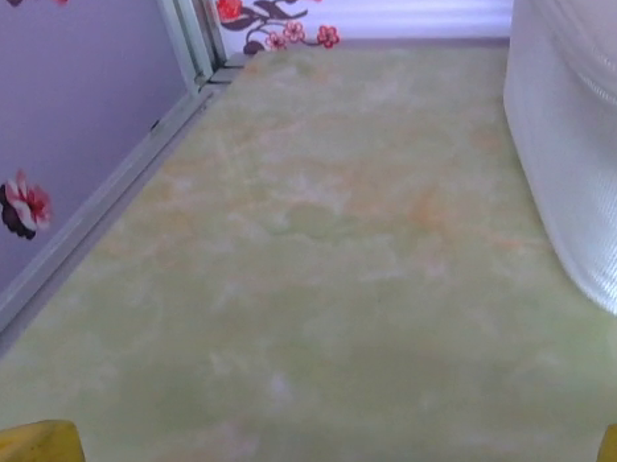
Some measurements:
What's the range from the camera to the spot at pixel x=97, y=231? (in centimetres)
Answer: 31.5 centimetres
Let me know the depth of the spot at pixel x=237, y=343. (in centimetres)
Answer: 22.0 centimetres
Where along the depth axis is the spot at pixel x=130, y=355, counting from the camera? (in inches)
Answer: 8.9 inches
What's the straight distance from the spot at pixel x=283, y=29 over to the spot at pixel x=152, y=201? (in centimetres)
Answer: 24.2 centimetres
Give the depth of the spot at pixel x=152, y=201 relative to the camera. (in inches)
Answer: 12.2 inches
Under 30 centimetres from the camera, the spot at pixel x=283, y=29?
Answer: No
